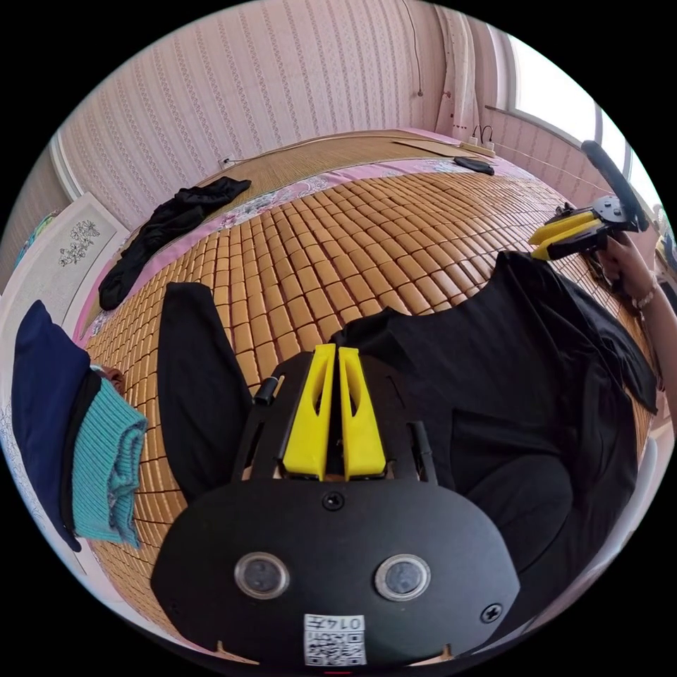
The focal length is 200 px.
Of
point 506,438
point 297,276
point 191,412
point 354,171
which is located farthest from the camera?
point 354,171

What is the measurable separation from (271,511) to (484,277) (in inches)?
12.49

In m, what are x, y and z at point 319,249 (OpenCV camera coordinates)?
(-0.035, -0.143, 0.275)

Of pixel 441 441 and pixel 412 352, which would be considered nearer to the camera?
pixel 441 441

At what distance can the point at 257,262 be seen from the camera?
285mm

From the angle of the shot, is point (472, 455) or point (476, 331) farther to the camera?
point (476, 331)

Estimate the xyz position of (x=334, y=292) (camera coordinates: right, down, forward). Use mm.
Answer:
(-10, -64, 235)

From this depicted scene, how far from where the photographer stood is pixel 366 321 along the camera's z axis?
209 mm

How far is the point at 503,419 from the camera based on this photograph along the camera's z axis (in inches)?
5.81

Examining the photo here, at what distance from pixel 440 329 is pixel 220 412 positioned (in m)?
0.245

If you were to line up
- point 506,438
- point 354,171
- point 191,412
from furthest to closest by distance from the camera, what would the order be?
point 354,171 > point 191,412 > point 506,438

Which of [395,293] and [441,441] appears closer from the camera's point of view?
[441,441]

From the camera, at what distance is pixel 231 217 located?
1.298 ft

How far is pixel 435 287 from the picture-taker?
225mm

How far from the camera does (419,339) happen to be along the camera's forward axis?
0.646 feet

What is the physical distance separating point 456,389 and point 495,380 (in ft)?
0.158

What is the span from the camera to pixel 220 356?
0.634ft

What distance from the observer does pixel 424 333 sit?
0.200m

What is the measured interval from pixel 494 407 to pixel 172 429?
348mm

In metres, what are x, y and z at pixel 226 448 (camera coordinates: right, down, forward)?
(-0.109, 0.097, 0.153)

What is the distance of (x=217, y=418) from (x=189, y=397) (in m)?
0.051

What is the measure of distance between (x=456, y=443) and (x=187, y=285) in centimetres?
39.5

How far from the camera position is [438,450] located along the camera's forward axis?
14.5 cm
